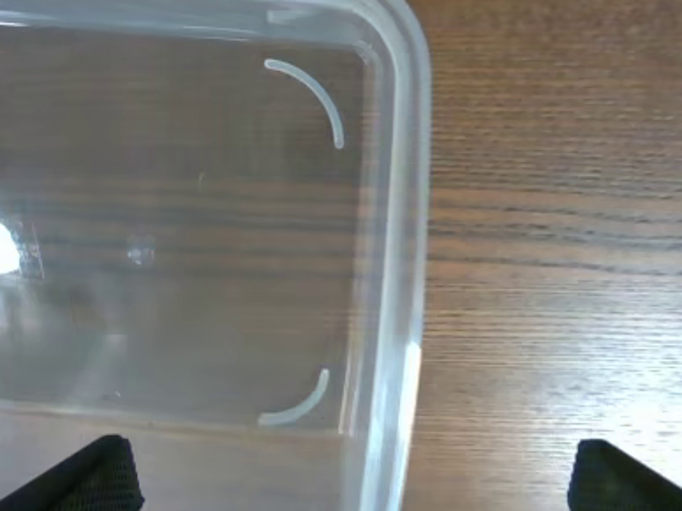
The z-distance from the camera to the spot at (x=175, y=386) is 244 mm.
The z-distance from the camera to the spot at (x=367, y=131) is 202 mm.
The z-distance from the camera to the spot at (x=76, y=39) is 200 mm.
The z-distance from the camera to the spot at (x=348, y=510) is 259 mm.
